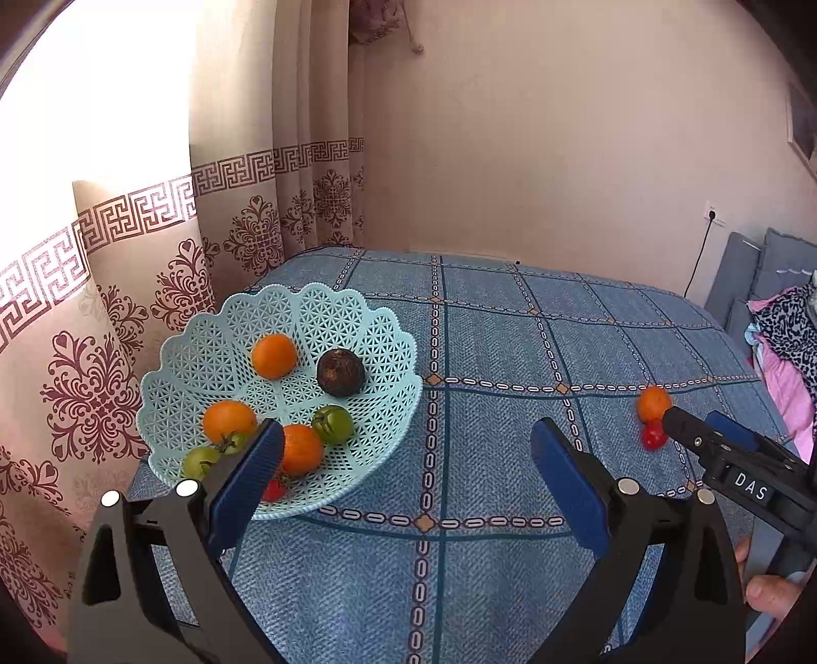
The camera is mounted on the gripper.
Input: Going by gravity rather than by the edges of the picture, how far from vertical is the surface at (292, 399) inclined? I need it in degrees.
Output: roughly 89°
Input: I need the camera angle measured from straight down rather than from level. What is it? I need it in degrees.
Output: roughly 52°
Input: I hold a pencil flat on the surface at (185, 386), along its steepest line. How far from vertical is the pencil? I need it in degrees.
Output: roughly 41°
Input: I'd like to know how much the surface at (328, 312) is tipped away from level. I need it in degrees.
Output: roughly 57°
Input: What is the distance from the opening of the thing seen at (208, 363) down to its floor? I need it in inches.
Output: roughly 2.0 inches
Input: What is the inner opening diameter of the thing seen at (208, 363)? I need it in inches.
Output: roughly 8.1 inches
